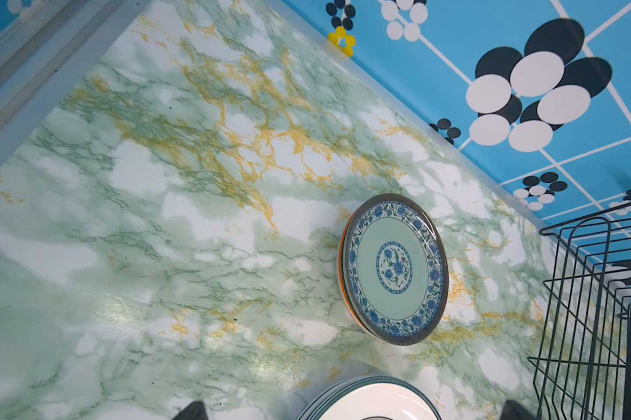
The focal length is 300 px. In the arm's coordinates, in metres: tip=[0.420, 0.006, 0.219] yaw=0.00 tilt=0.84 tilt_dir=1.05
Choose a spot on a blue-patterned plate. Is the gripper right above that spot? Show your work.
Blue-patterned plate: pixel (394, 259)
Going straight down, the gripper lands at: (237, 357)
Error right in the image: about 0.155 m
Error up in the image: about 0.093 m
Image right, in the arm's axes = (cos(yaw), sin(yaw)) = (cos(0.00), sin(0.00)) = (1.000, 0.000)
Image up, in the arm's axes = (-sin(yaw), cos(yaw)) = (0.000, 1.000)
Move = error right * image right + error up * image up = 0.155 * (1.000, 0.000) + 0.093 * (0.000, 1.000) = (0.155, 0.093) m
New position = tip + move = (0.420, 0.006) + (0.155, 0.093) = (0.575, 0.099) m
Length of the move = sqrt(0.155^2 + 0.093^2) = 0.181 m
Lined up (within 0.02 m)? 0.181 >= 0.02, so no
